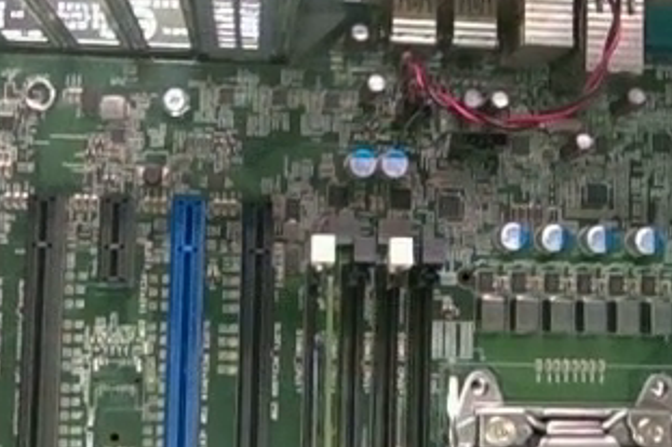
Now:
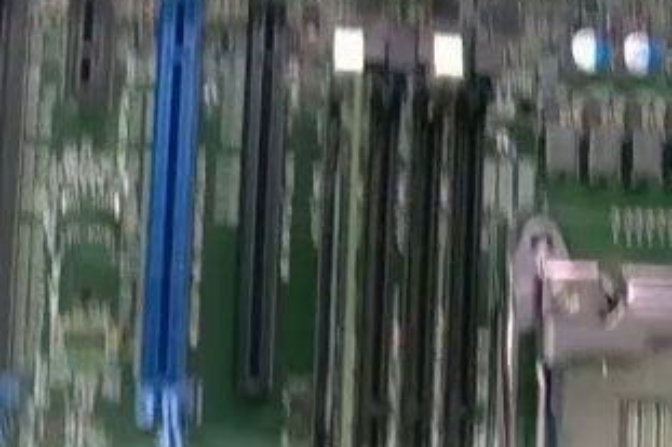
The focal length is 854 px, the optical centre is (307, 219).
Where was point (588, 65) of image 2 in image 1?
[515, 246]
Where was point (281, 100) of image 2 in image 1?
[270, 279]
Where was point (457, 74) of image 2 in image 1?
[408, 263]
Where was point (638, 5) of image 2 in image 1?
[555, 190]
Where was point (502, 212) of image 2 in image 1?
[447, 359]
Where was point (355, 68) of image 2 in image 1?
[328, 259]
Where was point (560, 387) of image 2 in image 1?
out of view
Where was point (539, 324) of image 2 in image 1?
out of view
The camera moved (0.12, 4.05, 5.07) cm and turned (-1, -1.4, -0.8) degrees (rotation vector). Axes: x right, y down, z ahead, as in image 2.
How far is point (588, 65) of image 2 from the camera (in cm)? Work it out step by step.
Match in image 1: (515, 246)
Lens distortion: small
Corrected for the turn = (515, 246) rotated by (1, 1.4, 0.8) degrees = (537, 234)
Disparity in y = 234 - 65 = 169 px
Pixels from centre = 234 - 219 = 15 px
Depth = (focal length · move down - pixels from centre · move ahead) / disparity = (854 · 4.05 - 15 · 5.07) / 169 = (3458.7 - 76.05) / 169 = 3382.65 / 169 = 20.0 cm
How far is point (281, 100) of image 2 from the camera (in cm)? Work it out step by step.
Match in image 1: (270, 279)
Lens distortion: small
Corrected for the turn = (270, 279) rotated by (1, 1.4, 0.8) degrees = (290, 264)
Disparity in y = 264 - 100 = 164 px
Pixels from centre = 264 - 219 = 45 px
Depth = (focal length · move down - pixels from centre · move ahead) / disparity = (854 · 4.05 - 45 · 5.07) / 164 = (3458.7 - 228.15) / 164 = 3230.55 / 164 = 19.7 cm
